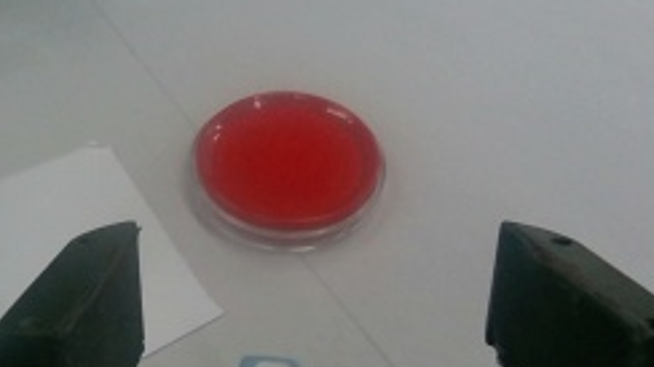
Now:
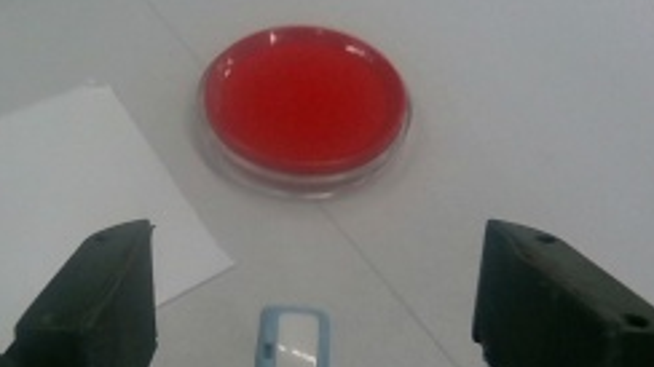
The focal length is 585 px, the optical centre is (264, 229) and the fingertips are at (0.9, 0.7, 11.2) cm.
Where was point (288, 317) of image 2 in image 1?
[264, 365]
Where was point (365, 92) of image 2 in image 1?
[344, 152]
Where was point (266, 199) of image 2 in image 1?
[253, 252]
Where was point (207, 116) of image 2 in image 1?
[199, 176]
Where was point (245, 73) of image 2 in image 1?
[233, 136]
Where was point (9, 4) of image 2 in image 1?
[19, 70]
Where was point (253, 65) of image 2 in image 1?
[241, 128]
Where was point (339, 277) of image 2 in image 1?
[318, 324]
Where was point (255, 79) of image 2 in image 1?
[243, 140]
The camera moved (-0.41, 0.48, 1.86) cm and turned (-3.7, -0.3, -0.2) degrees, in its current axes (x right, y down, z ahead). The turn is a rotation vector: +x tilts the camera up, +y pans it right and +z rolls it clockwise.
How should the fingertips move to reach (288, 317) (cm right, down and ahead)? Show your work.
Match in image 1: (264, 365)
Lens distortion: small
Without the rotation = (264, 365) rotated by (3.7, 0.3, 0.2) degrees = (267, 326)
Disparity in x = 267 - 288 = -21 px
Pixels from centre = 267 - 264 = 3 px
Depth = (focal length * move right - pixels from centre * move ahead) / disparity = (585 * (-0.41) - 3 * 1.86) / (-21) = (-239.85 - 5.58) / (-21) = -245.43 / (-21) = 11.7 cm
Right of the camera = (x - centre x) * depth / focal length = (288 - 264) * 11.7 / 585 = 0.5 cm
Down from the camera = (y - centre y) * depth / focal length = (317 - 229) * 11.7 / 585 = 1.8 cm
Offset = (right, down, depth) - fingertips = (0.5, 1.8, 11.7) - (0.9, 0.7, 11.2) = (-0.4, 1.1, 0.5) cm
If I closed now, would that point be between the fingertips? maybe
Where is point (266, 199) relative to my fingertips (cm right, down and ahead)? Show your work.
Match in image 1: (253, 252)
Lens distortion: small
Without the rotation = (253, 252) rotated by (3.7, 0.3, 0.2) degrees = (256, 214)
Disparity in y = 214 - 199 = 15 px
Pixels from centre = 214 - 229 = -15 px
Depth = (focal length * move down - pixels from centre * move ahead) / disparity = (585 * 0.48 - (-15) * 1.86) / 15 = (280.8 - (-27.9)) / 15 = 308.7 / 15 = 20.6 cm
Right of the camera = (x - centre x) * depth / focal length = (266 - 264) * 20.6 / 585 = 0.1 cm
Down from the camera = (y - centre y) * depth / focal length = (199 - 229) * 20.6 / 585 = -1.1 cm
Offset = (right, down, depth) - fingertips = (0.1, -1.1, 20.6) - (0.9, 0.7, 11.2) = (-0.8, -1.8, 9.4) cm
If I closed now, would that point be between the fingertips? no
